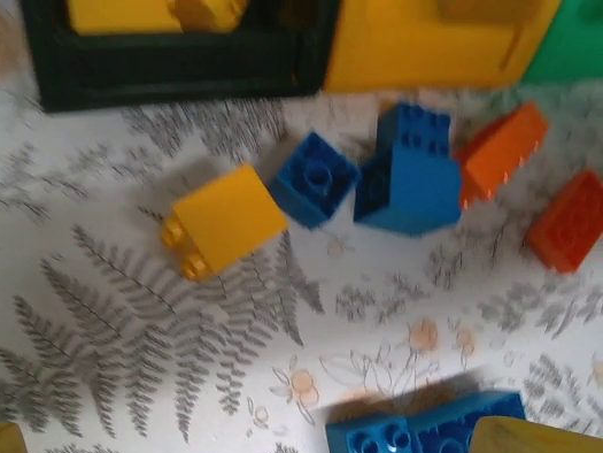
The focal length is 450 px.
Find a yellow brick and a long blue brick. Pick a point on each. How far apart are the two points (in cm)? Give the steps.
Yellow brick: pixel (224, 220), depth ≈ 17.7 cm
Long blue brick: pixel (419, 443), depth ≈ 19.9 cm
Gap across the image ≈ 13.0 cm
Depth gap = 19.9 − 17.7 = 2.2 cm
Distance = √(gap across the image² + depth gap²) = √(13.0² + 2.2²) = 13.2 cm
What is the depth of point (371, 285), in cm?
22.9
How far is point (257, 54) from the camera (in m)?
0.183
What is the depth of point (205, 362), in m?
0.198
